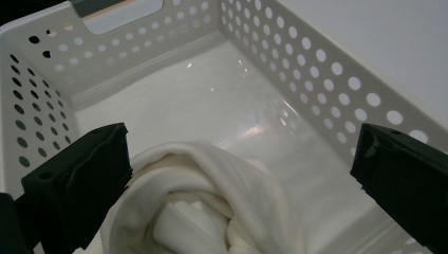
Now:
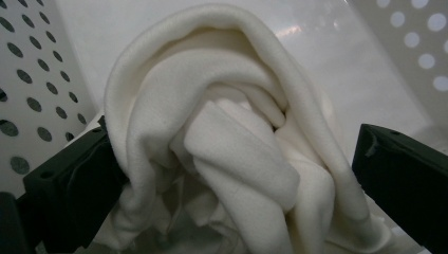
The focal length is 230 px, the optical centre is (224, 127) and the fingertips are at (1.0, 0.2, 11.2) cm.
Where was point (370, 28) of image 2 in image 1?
[315, 127]
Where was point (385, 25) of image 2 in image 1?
[323, 127]
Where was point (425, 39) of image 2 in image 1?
[349, 138]
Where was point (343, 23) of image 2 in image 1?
[297, 125]
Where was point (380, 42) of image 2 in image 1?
[324, 138]
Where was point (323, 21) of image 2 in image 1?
[284, 122]
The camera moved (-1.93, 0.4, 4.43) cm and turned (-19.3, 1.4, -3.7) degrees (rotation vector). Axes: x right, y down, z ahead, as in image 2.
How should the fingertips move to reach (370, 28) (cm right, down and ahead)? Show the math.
Match in image 1: (315, 127)
Lens distortion: small
With the camera's turn undone = (315, 127) rotated by (19.3, -1.4, 3.7) degrees = (316, 53)
Shift in x = 316 − 370 = -54 px
Pixels from centre = 316 − 224 = 92 px
Depth = (focal length × move right − pixels from centre × move ahead) / shift = (230 × (-1.93) − 92 × 4.43) / (-54) = (-443.9 − 407.56) / (-54) = -851.46 / (-54) = 15.8 cm
Right of the camera ≈ 10.2 cm
Down from the camera ≈ -6.9 cm
Offset = (right, down, depth) − fingertips = (10.2, -6.9, 15.8) − (1.0, 0.2, 11.2) = (9.2, -7.1, 4.6) cm
If I closed now, would that point be between the fingertips? no
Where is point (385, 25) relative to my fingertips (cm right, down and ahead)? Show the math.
Match in image 1: (323, 127)
Lens distortion: small
With the camera's turn undone = (323, 127) rotated by (19.3, -1.4, 3.7) degrees = (324, 54)
Shift in x = 324 − 385 = -61 px
Pixels from centre = 324 − 224 = 100 px
Depth = (focal length × move right − pixels from centre × move ahead) / shift = (230 × (-1.93) − 100 × 4.43) / (-61) = (-443.9 − 443) / (-61) = -886.9 / (-61) = 14.5 cm
Right of the camera ≈ 10.3 cm
Down from the camera ≈ -6.5 cm
Offset = (right, down, depth) − fingertips = (10.3, -6.5, 14.5) − (1.0, 0.2, 11.2) = (9.3, -6.7, 3.3) cm
If I closed now, would that point be between the fingertips? no
